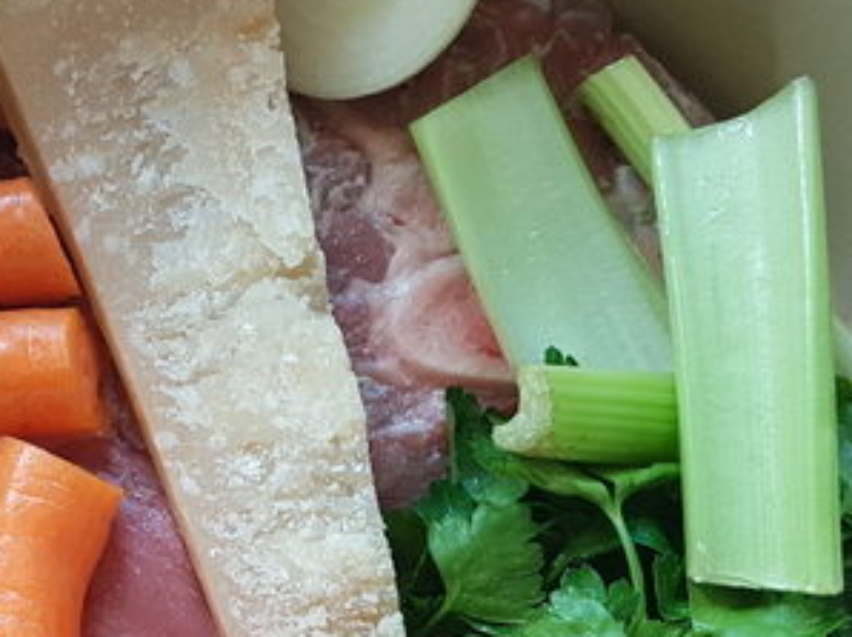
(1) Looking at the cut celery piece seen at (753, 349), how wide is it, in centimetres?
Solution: 3.3 centimetres
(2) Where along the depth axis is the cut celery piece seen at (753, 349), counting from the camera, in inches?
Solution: 22.1 inches
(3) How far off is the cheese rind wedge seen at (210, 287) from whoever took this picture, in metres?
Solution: 0.585 metres
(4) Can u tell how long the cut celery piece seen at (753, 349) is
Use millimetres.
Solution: 99 millimetres
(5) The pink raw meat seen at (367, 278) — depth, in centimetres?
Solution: 61.0 centimetres
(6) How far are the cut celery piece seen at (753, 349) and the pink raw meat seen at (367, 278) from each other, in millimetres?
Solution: 92 millimetres
